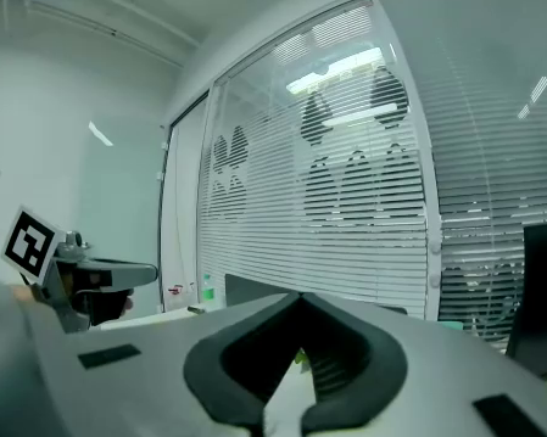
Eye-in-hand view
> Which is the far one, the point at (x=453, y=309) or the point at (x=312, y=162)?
the point at (x=312, y=162)
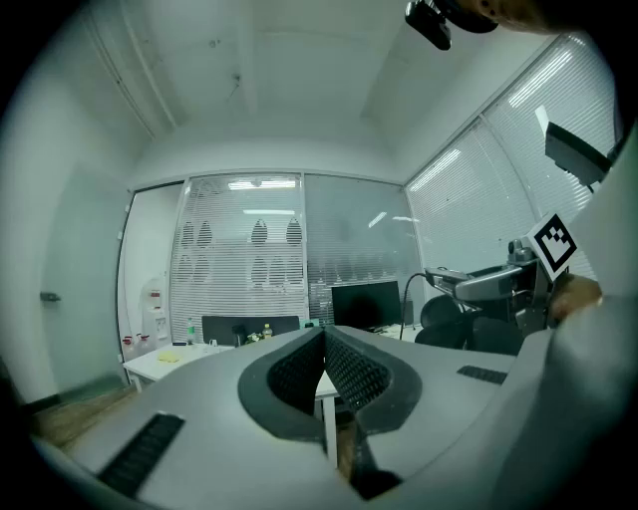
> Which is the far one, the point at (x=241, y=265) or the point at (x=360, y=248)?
the point at (x=360, y=248)
